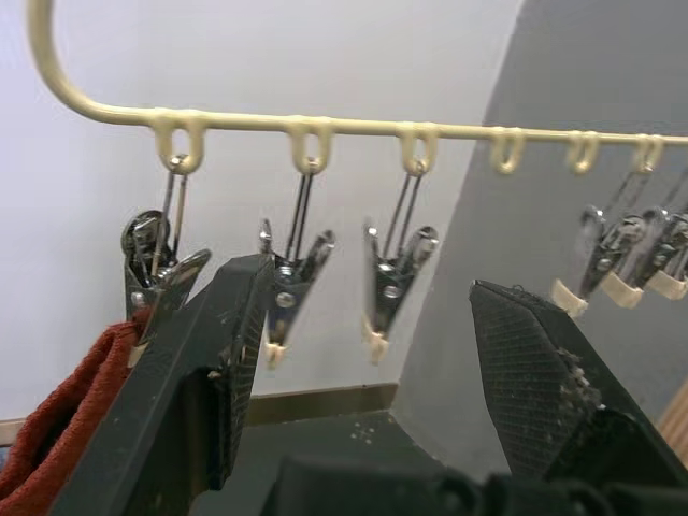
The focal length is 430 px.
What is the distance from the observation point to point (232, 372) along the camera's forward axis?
6.5cm

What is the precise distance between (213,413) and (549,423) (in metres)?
0.06

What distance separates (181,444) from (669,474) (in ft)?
0.23

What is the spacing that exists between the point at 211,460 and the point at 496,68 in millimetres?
930

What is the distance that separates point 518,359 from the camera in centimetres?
8.0

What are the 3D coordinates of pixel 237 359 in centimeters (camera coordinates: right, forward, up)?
(-1.7, 6.6, -1.6)

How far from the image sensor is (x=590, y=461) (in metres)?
0.06

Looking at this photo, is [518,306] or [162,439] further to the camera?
[518,306]

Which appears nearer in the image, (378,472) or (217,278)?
(378,472)

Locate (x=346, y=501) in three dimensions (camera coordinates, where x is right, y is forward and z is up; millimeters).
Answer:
(0, 46, -27)

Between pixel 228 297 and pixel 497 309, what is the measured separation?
2.23 inches

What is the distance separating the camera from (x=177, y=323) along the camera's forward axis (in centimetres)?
7.0

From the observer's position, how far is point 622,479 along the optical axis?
0.201 feet

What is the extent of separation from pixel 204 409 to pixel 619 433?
6.2 centimetres

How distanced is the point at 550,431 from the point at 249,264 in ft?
0.21

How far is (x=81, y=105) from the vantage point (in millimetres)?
150

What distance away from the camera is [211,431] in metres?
0.07

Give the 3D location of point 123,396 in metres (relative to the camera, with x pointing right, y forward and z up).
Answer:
(-0.032, 0.059, -0.020)

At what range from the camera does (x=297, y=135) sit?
186 mm

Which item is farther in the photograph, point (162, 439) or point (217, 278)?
point (217, 278)

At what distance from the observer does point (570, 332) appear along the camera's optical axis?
0.07 meters
